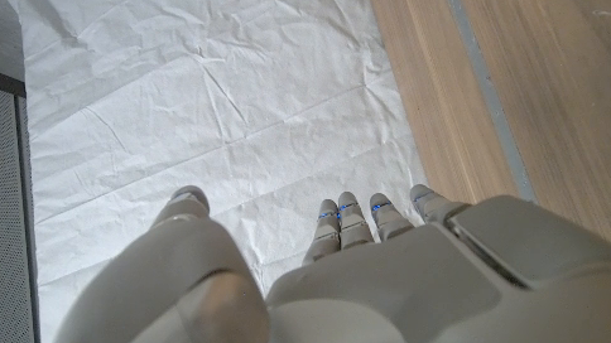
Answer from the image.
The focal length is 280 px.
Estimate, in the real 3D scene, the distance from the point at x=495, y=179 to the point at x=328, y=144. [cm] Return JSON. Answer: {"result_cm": 30.3}
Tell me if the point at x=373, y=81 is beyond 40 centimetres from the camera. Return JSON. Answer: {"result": true}
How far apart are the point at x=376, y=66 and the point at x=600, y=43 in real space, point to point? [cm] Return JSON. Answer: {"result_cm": 41.6}
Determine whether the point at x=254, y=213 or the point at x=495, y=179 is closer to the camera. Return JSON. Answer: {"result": "point at x=495, y=179"}
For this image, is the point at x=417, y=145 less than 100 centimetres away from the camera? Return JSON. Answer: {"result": true}
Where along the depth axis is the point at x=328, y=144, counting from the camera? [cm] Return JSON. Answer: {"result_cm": 52.2}
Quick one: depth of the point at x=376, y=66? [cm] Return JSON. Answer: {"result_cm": 52.5}
